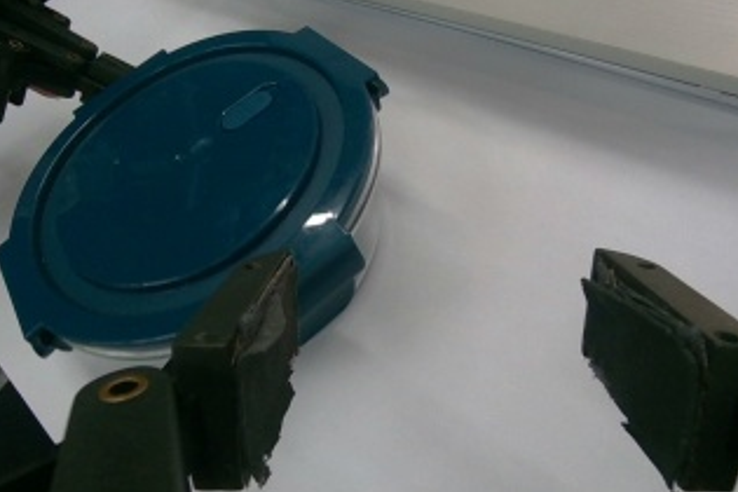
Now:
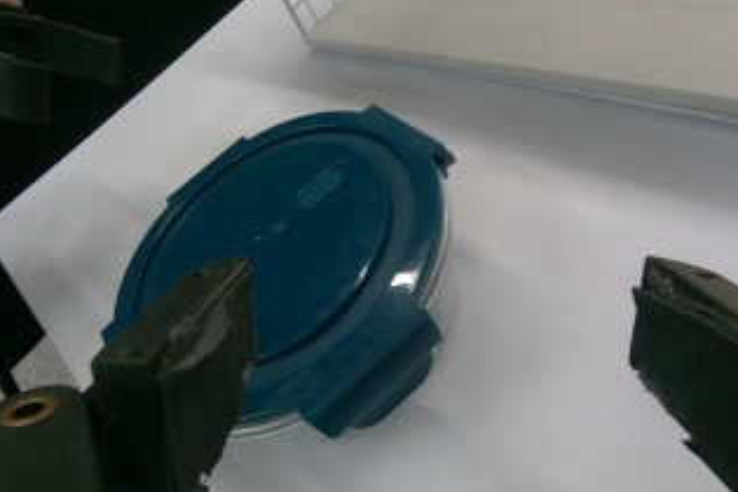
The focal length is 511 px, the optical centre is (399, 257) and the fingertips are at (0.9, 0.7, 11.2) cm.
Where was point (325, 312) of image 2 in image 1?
[246, 236]
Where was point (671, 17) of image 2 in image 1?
out of view
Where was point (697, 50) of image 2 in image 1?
[638, 9]
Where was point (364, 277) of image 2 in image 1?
[288, 202]
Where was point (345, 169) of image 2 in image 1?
[274, 92]
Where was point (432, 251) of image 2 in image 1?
[359, 180]
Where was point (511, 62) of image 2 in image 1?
[449, 0]
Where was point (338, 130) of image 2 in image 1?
[268, 50]
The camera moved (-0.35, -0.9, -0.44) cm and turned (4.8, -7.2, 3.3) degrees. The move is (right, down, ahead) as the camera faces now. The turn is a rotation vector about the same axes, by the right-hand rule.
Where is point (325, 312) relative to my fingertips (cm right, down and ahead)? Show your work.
In image 1: (246, 236)
Lens distortion: small
With the camera's turn undone = (246, 236) rotated by (-4.8, 7.2, -3.3) degrees = (314, 286)
Parallax in y = 286 - 312 = -26 px
Pixels from centre = 286 - 257 = 29 px
Depth = (focal length * move down - pixels from centre * move ahead) / parallax = (511 * (-0.9) - 29 * (-0.44)) / (-26) = (-459.9 - (-12.76)) / (-26) = -447.14 / (-26) = 17.2 cm
Right of the camera = (x - centre x) * depth / focal length = (325 - 399) * 17.2 / 511 = -2.5 cm
Down from the camera = (y - centre y) * depth / focal length = (312 - 257) * 17.2 / 511 = 1.9 cm
Offset = (right, down, depth) - fingertips = (-2.5, 1.9, 17.2) - (0.9, 0.7, 11.2) = (-3.4, 1.2, 6.0) cm
Between the fingers? no
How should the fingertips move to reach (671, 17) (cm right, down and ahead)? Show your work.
In image 1: out of view, so can't triangulate
Depth by eye ~ 26.8 cm
Right of the camera ~ 14.4 cm
Down from the camera ~ -12.7 cm
Offset = (right, down, depth) - fingertips = (14.4, -12.7, 26.8) - (0.9, 0.7, 11.2) = (13.5, -13.4, 15.6) cm
Between the fingers? no
